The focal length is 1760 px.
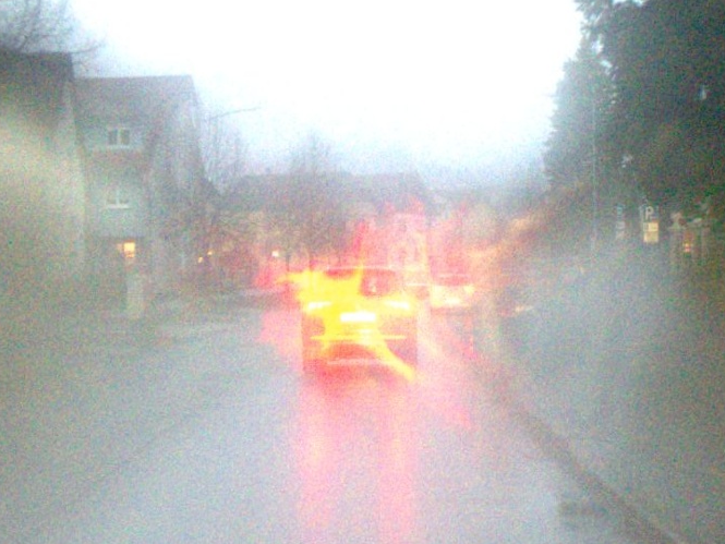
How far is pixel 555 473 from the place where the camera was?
541 inches

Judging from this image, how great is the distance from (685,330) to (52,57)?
48.1ft

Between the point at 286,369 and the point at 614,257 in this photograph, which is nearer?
the point at 286,369

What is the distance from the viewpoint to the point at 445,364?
1053 inches

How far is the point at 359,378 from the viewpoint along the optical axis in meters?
26.5

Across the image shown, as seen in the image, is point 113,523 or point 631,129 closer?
point 113,523

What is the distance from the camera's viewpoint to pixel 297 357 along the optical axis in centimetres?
2657

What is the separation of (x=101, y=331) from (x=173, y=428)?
27.0m

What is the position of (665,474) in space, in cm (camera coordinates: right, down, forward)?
(223, 142, 1300)

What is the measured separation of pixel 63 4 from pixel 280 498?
74.4 feet

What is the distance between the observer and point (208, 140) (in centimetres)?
6960

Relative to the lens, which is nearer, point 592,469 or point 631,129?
point 592,469

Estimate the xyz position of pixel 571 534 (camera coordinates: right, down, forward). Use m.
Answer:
(1.24, 1.49, 10.51)

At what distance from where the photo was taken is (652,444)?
48.3ft

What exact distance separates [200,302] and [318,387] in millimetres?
32912

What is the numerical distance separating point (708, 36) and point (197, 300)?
43.1 metres

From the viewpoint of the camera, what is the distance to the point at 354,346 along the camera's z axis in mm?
26488

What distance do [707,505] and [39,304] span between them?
162 feet

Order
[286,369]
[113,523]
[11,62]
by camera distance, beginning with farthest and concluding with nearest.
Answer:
1. [11,62]
2. [286,369]
3. [113,523]

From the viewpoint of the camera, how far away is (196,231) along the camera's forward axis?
69.8m

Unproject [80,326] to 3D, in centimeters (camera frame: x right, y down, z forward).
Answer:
(-706, 130, 4383)

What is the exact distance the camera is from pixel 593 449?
569 inches

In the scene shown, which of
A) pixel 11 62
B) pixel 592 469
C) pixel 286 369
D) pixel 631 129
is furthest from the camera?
pixel 11 62
